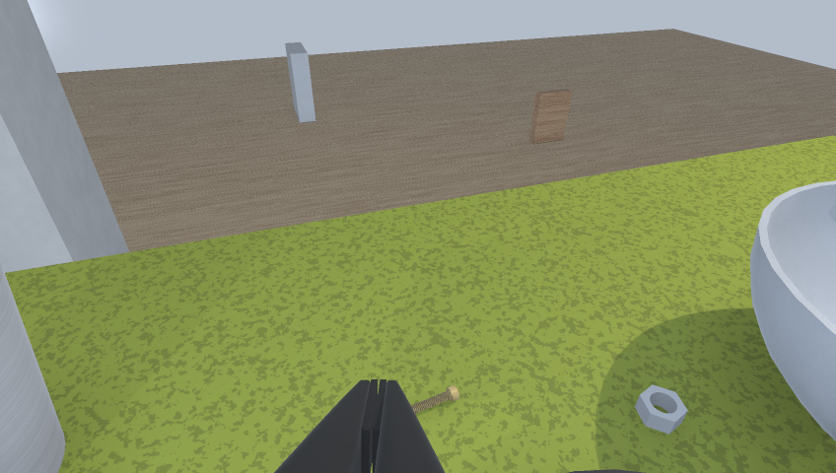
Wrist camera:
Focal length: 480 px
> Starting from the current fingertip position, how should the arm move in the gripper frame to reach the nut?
Right 11.9cm, then down 2.6cm, then forward 4.6cm
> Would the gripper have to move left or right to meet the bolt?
Right
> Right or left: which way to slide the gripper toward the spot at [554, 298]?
Right
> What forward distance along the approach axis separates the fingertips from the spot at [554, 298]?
11.3cm
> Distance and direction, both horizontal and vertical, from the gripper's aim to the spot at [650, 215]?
Right 18.0cm, then up 3.7cm
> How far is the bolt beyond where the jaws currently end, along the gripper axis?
4.6cm
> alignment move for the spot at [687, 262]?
Right 18.0cm, then up 1.4cm
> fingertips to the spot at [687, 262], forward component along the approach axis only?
14.3cm
